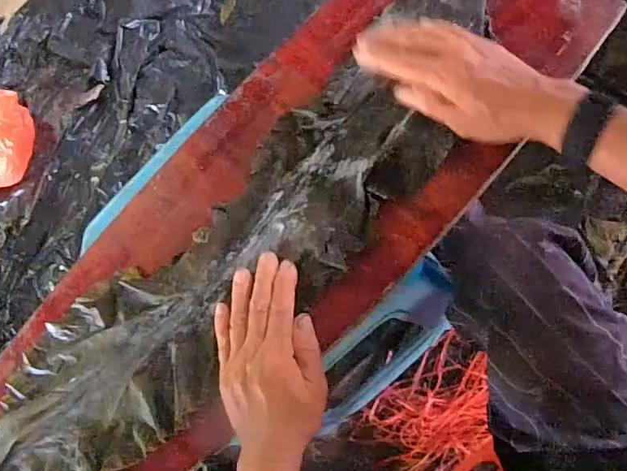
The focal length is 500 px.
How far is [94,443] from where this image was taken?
0.441 m

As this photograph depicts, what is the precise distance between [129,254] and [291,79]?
24.0cm

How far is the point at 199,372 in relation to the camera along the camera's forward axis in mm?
424

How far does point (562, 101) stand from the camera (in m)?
0.322

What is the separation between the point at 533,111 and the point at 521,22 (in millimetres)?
136

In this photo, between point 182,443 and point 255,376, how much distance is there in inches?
4.52

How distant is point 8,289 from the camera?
3.547 feet

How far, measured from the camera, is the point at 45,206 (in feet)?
3.590

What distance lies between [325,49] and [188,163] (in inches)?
6.94

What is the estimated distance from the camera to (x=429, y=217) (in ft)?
1.323

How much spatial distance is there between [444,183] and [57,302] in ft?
1.374

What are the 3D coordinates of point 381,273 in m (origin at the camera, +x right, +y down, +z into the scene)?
(0.055, 0.031, 0.405)

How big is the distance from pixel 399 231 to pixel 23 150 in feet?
3.636

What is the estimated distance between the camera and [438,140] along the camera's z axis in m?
0.407

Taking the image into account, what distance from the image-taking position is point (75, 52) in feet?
3.932

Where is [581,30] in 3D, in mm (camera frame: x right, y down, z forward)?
(253, -182, 389)

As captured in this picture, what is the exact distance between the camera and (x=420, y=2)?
437 mm

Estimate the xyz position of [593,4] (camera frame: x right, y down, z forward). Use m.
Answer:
(0.275, -0.213, 0.390)
